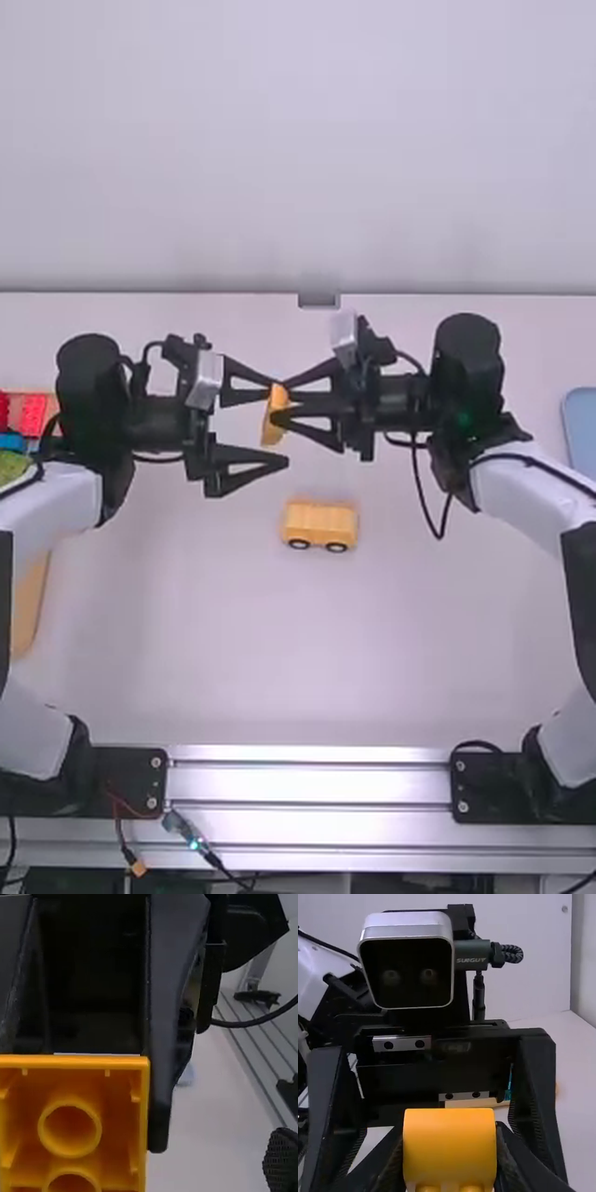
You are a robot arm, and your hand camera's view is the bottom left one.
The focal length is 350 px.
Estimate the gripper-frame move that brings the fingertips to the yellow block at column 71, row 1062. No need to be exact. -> 1 centimetre left, then 4 centimetres up, then 2 centimetres back
